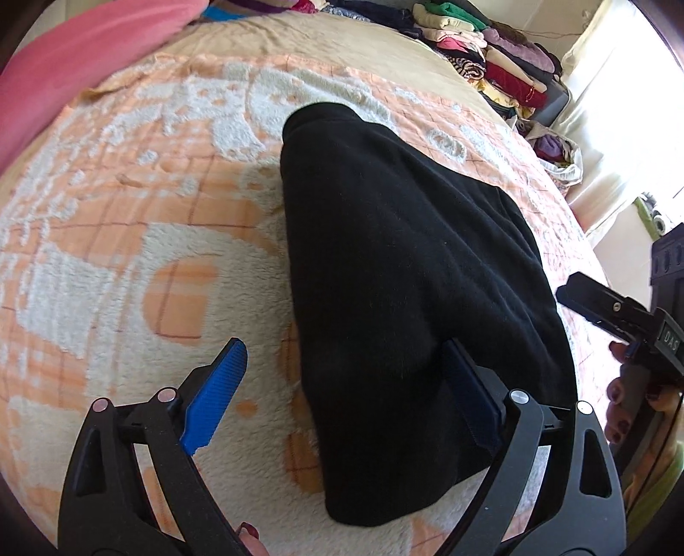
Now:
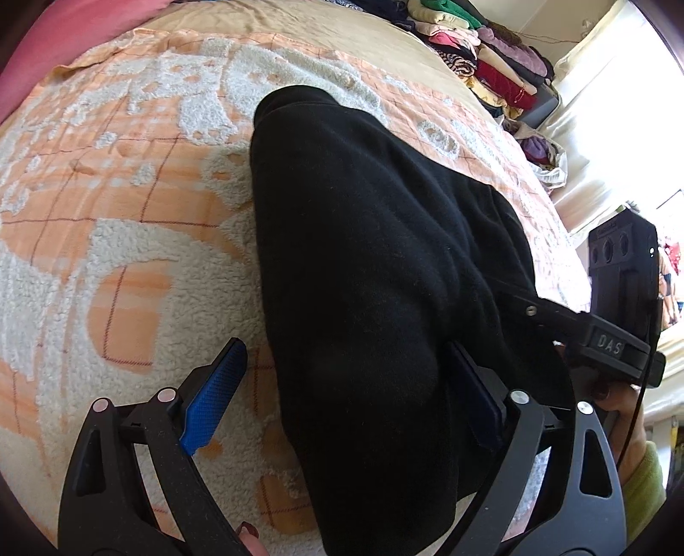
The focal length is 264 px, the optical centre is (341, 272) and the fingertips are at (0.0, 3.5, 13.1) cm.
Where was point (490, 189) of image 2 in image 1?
[498, 189]
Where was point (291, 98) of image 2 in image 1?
[313, 115]
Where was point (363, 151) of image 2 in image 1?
[374, 160]
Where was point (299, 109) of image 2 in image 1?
[319, 127]
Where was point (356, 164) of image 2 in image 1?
[366, 172]
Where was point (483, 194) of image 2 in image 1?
[492, 195]
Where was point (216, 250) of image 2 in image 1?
[254, 246]
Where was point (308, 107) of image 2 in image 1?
[325, 125]
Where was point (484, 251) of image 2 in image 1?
[489, 246]
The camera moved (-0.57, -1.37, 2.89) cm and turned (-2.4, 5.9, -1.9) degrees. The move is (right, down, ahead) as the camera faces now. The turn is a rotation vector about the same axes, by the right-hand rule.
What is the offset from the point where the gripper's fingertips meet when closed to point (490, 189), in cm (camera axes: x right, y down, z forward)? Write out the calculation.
In image 1: (498, 189)
Lens distortion: too large to triangulate
Depth ≈ 19.9 cm
Right of the camera ≈ 13.4 cm
Down from the camera ≈ -7.4 cm
From the fingertips = (right, down, depth) − fingertips = (13.4, -7.4, 19.9) − (0.0, 3.5, 13.1) = (13.4, -10.9, 6.8) cm
Between the fingers? no
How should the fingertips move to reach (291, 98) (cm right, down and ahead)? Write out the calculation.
In image 1: (313, 115)
Lens distortion: too large to triangulate
Depth ≈ 13.7 cm
Right of the camera ≈ -3.1 cm
Down from the camera ≈ -10.9 cm
From the fingertips = (right, down, depth) − fingertips = (-3.1, -10.9, 13.7) − (0.0, 3.5, 13.1) = (-3.1, -14.4, 0.6) cm
Between the fingers? no
